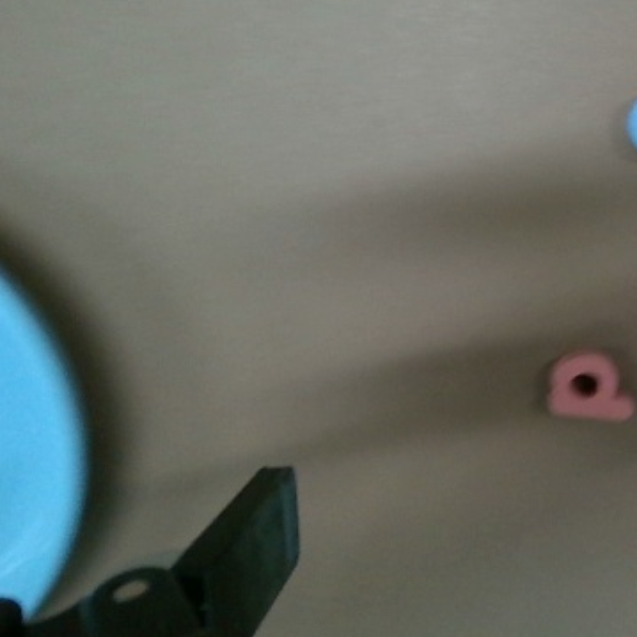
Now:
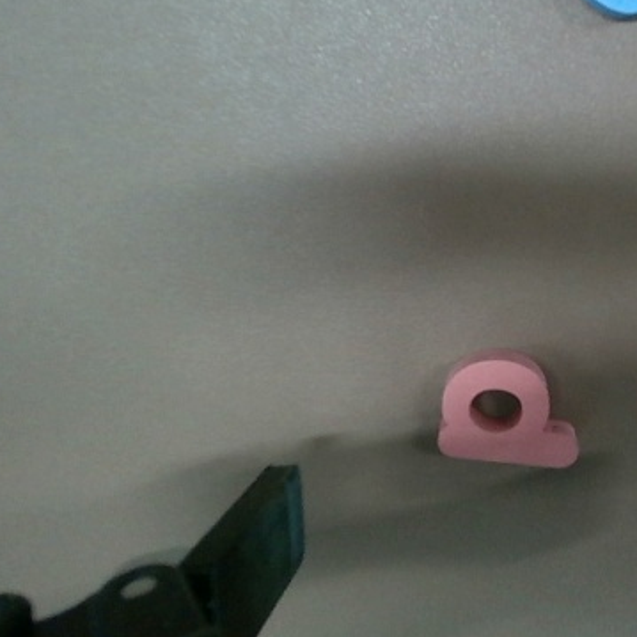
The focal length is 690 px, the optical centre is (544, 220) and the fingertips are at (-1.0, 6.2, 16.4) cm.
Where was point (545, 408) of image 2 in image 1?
[614, 386]
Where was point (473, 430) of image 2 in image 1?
[570, 397]
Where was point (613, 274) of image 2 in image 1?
out of view
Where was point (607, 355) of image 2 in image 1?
out of view
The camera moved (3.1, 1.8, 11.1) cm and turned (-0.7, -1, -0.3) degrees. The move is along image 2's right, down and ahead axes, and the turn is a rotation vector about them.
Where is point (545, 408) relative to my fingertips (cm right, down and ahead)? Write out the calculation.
In image 1: (614, 386)
Lens distortion: small
Without the rotation = (614, 386) rotated by (0.7, 1, 0.3) degrees = (625, 378)
Shift in x = 625 − 545 = 80 px
Pixels from centre = 625 − 544 = 81 px
Depth = (focal length × move right − pixels from centre × move ahead) / shift = (690 × 3.1 − 81 × 11.1) / 80 = (2139 − 899.1) / 80 = 1239.9 / 80 = 15.5 cm
Right of the camera = (x − centre x) × depth / focal length = (545 − 544) × 15.5 / 690 = 0.0 cm
Down from the camera = (y − centre y) × depth / focal length = (408 − 220) × 15.5 / 690 = 4.2 cm
Offset = (right, down, depth) − fingertips = (0.0, 4.2, 15.5) − (-1.0, 6.2, 16.4) = (1.0, -2.0, -0.9) cm
Between the fingers? no
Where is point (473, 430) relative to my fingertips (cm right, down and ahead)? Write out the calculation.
In image 1: (570, 397)
Lens distortion: small
Without the rotation = (570, 397) rotated by (0.7, 1, 0.3) degrees = (581, 388)
Shift in x = 581 − 473 = 108 px
Pixels from centre = 581 − 544 = 37 px
Depth = (focal length × move right − pixels from centre × move ahead) / shift = (690 × 3.1 − 37 × 11.1) / 108 = (2139 − 410.7) / 108 = 1728.3 / 108 = 16.0 cm
Right of the camera = (x − centre x) × depth / focal length = (473 − 544) × 16.0 / 690 = -1.6 cm
Down from the camera = (y − centre y) × depth / focal length = (430 − 220) × 16.0 / 690 = 4.9 cm
Offset = (right, down, depth) − fingertips = (-1.6, 4.9, 16.0) − (-1.0, 6.2, 16.4) = (-0.6, -1.3, -0.4) cm
Between the fingers? maybe
